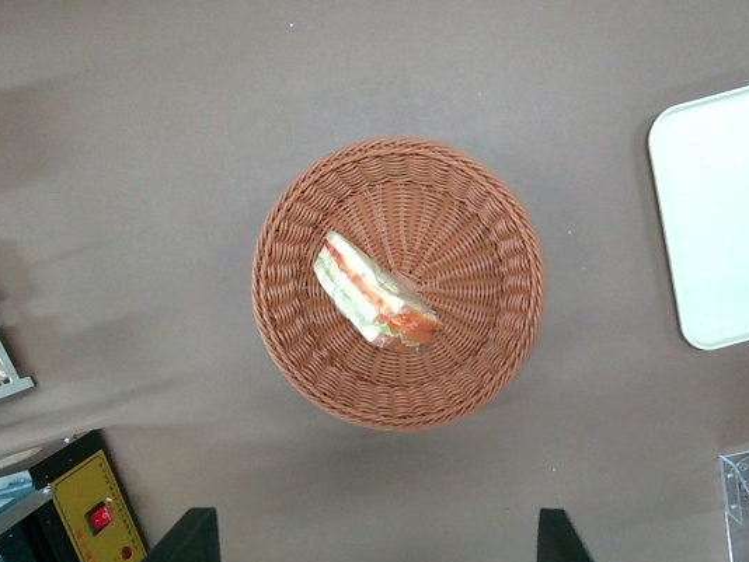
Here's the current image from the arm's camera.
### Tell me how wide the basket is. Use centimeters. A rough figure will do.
29 cm

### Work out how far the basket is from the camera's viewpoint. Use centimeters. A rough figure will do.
57 cm

